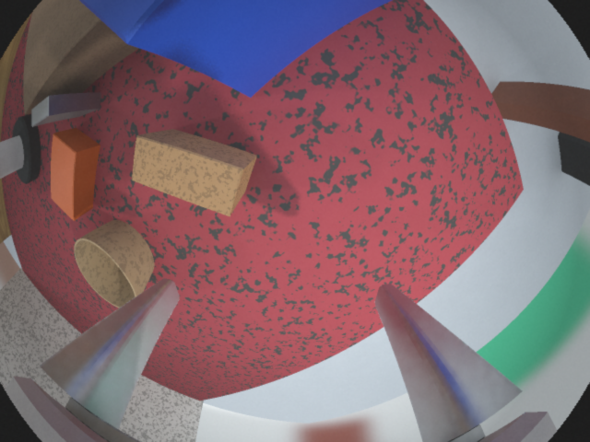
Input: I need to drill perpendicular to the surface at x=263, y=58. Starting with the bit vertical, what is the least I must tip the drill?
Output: 90°.
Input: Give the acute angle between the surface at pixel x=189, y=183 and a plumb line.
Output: 90°.
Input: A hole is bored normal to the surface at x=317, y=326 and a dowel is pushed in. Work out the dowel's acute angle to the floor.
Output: 90°.
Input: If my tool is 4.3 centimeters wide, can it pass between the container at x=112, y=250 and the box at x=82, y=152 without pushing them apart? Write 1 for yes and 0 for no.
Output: 0
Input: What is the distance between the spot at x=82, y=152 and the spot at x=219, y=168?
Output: 13.1 centimeters.
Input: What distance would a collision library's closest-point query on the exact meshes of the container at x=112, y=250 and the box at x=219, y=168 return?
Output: 6.9 centimeters.
